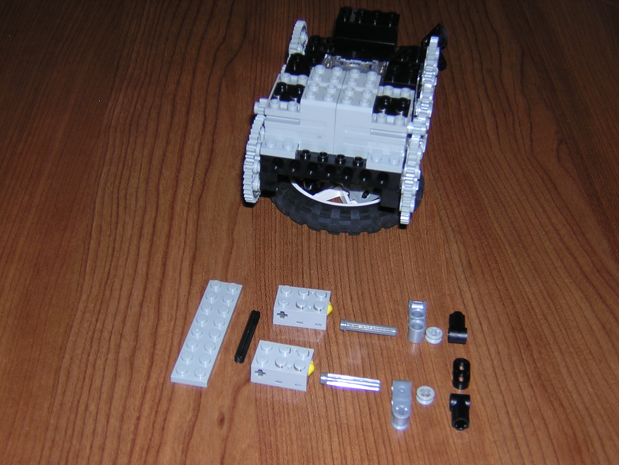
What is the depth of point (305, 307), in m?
0.47
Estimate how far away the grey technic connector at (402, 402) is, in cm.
43.0
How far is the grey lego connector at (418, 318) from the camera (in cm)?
47.1
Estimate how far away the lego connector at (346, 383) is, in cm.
43.8
